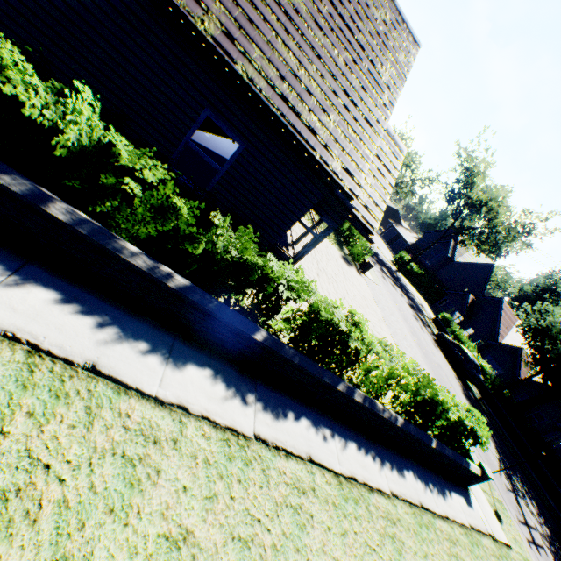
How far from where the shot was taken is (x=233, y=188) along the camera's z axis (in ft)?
21.6

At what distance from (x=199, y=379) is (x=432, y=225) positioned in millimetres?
88811

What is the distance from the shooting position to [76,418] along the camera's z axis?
306 centimetres

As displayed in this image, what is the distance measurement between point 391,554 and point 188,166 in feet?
37.4

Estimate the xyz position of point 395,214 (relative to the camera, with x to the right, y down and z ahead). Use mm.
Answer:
(30949, -17769, 75312)

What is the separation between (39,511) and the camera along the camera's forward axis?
2457mm

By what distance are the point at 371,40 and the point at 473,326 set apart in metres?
40.6

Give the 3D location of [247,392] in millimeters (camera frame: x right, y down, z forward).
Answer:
(-596, 2026, 5086)

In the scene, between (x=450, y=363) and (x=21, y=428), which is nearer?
(x=21, y=428)

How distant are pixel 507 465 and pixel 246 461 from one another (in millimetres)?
19435

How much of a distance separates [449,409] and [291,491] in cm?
563

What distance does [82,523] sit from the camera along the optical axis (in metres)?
2.60

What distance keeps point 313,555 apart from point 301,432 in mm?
1724

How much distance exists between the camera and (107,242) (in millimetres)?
3975

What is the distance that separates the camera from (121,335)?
4.03 m

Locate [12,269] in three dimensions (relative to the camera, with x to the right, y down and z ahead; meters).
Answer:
(-3.38, -0.14, 3.54)

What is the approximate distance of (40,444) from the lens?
273 centimetres

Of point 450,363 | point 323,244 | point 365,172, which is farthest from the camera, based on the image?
point 450,363

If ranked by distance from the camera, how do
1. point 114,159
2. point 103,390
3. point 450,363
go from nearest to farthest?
point 103,390
point 114,159
point 450,363

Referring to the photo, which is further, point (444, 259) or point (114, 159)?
point (444, 259)

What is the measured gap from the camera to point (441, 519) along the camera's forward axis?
23.3 feet

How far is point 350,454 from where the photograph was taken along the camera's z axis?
20.0 feet

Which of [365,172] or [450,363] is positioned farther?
[450,363]
